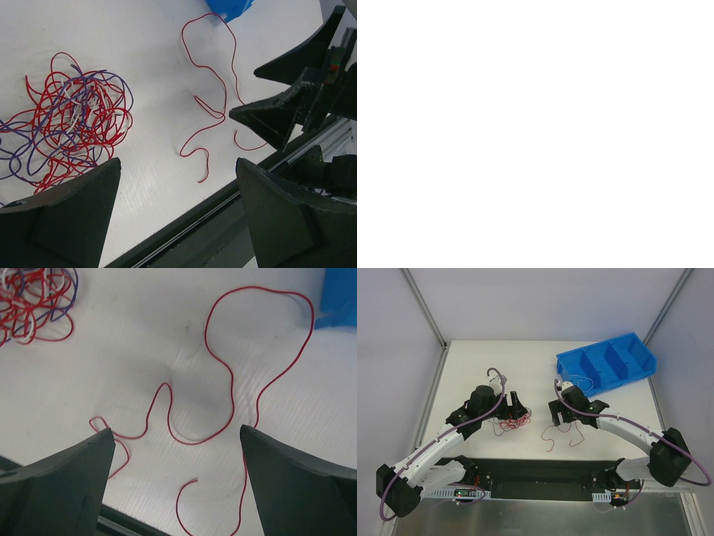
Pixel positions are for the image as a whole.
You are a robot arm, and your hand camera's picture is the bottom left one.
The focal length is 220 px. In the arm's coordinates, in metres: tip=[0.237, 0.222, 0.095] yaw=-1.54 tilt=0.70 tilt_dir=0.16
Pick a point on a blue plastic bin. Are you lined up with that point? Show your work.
Blue plastic bin: pixel (340, 296)
Going straight down, the gripper lands at: (186, 406)
Offset right in the image ≈ 0.120 m
Offset up in the image ≈ 0.095 m
Image right, in the arm's axes = (cos(yaw), sin(yaw)) = (cos(-1.54), sin(-1.54)) = (0.031, -1.000)
Image up, in the arm's axes = (-sin(yaw), cos(yaw)) = (1.000, 0.031)
Move = offset right * image right + offset up * image up = 0.120 * (0.031, -1.000) + 0.095 * (1.000, 0.031) = (0.099, -0.117) m
New position = tip + move = (0.237, 0.222) + (0.099, -0.117) = (0.336, 0.105) m
Length of the move = sqrt(0.099^2 + (-0.117)^2) = 0.153 m
Lined up (within 0.02 m)? 0.153 >= 0.02, so no
